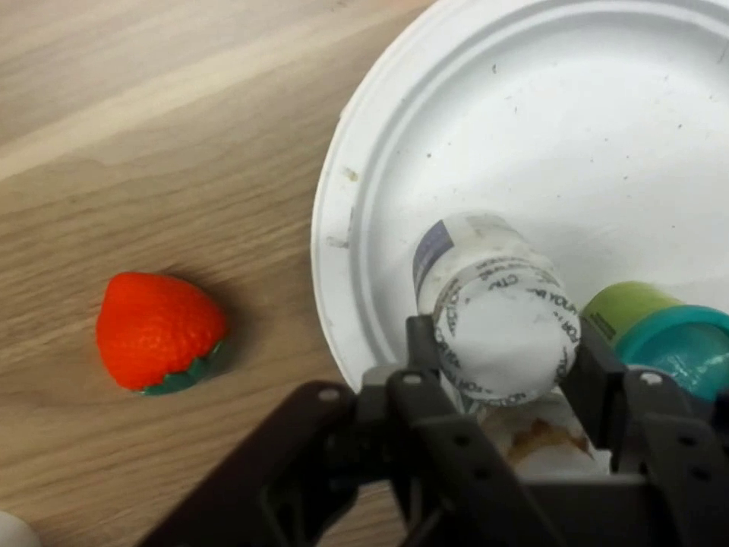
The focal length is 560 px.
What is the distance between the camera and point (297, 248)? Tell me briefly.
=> The z-distance from the camera to point (297, 248) is 232 millimeters.
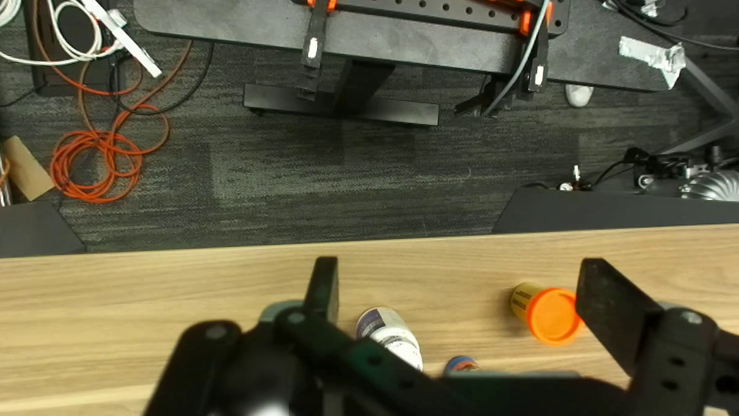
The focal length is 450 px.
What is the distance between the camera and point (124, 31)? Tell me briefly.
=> The z-distance from the camera to point (124, 31) is 1361 millimeters.
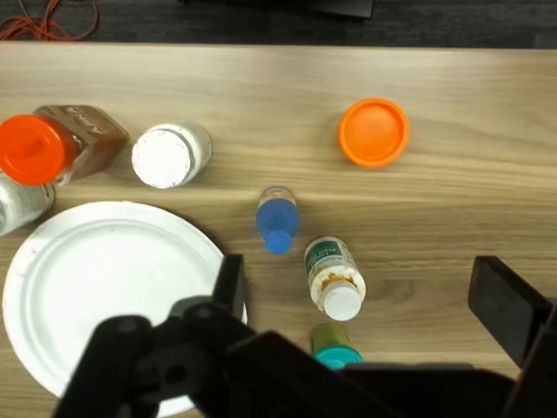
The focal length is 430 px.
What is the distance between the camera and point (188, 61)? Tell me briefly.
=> The z-distance from the camera to point (188, 61) is 352 millimeters.
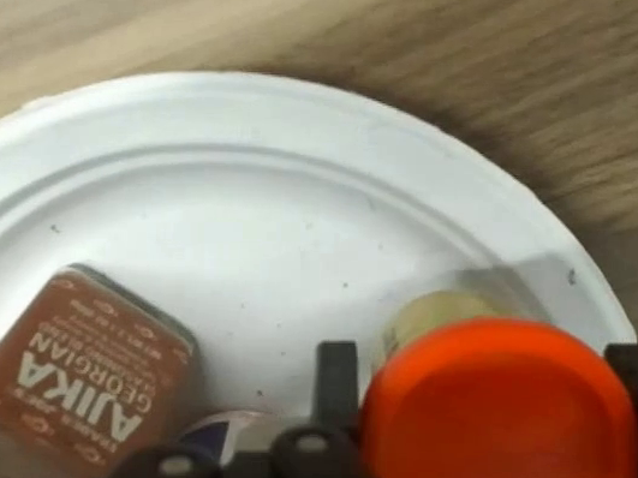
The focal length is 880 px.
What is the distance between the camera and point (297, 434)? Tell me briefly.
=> The z-distance from the camera to point (297, 434) is 125 millimeters.
